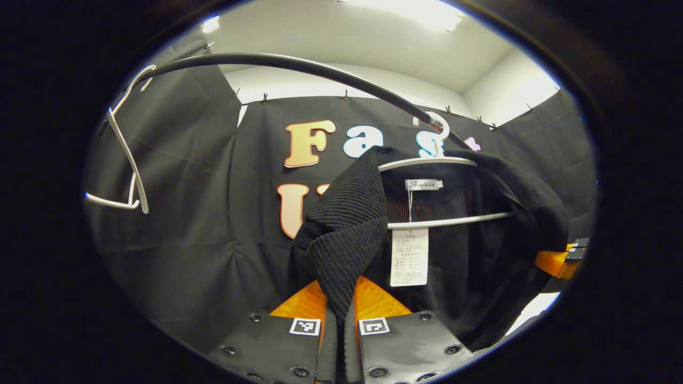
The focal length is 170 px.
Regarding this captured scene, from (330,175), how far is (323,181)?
1.96 inches

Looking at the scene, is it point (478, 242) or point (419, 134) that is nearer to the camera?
point (478, 242)

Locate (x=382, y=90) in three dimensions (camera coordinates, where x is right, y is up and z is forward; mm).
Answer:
(49, 139, 162)

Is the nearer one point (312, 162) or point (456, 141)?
point (456, 141)

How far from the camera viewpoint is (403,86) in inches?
63.34

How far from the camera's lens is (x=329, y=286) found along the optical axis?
93 mm

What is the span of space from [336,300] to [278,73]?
2.122 m

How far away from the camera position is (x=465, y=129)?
31.55 inches

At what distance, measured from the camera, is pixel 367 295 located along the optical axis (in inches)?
3.59

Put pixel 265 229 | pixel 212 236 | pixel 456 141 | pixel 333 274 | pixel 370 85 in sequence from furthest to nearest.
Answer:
pixel 265 229 > pixel 212 236 > pixel 456 141 > pixel 370 85 > pixel 333 274

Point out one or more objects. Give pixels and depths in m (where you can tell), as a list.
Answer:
- black ribbed cardigan (347,240): 0.114 m
- rail (299,66)

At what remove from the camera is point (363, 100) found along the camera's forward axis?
977 millimetres

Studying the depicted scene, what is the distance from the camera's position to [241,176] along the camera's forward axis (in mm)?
773

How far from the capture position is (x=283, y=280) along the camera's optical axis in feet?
2.419

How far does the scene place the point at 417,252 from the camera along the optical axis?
7.45 inches

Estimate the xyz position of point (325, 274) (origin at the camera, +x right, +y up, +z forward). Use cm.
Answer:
(-1.0, -5.8, 9.8)

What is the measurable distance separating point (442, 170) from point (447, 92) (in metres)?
2.548

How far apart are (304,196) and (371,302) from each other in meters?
0.728
